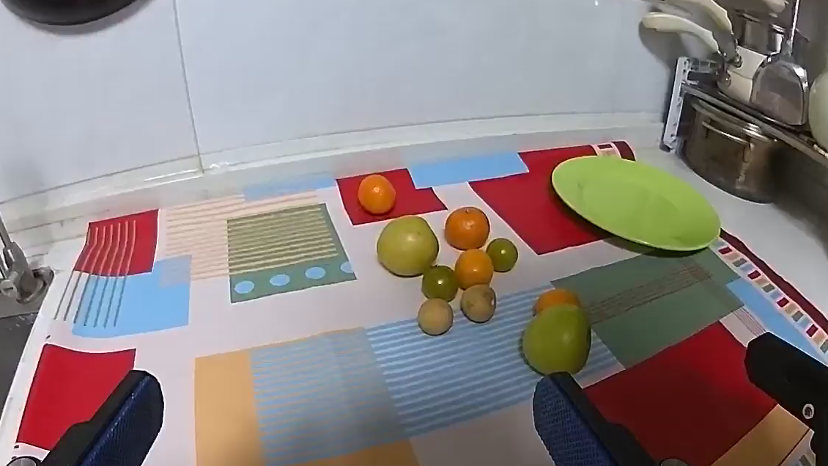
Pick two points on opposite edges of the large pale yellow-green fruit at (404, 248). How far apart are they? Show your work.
Real span: about 4.9 cm
Edges: (383, 266), (430, 227)
Apparent span = sqrt((430 - 383)^2 + (266 - 227)^2) = 61 px
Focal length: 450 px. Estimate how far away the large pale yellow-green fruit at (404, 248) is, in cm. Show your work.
Distance = focal length * real span / apparent span = 450 * 4.9 / 61 = 36.1 cm
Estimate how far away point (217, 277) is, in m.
0.393
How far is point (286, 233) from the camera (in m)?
0.448
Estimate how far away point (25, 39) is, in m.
0.349
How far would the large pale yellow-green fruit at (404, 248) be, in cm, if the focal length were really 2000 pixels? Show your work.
Distance = focal length * real span / apparent span = 2000 * 4.9 / 61 = 160.7 cm
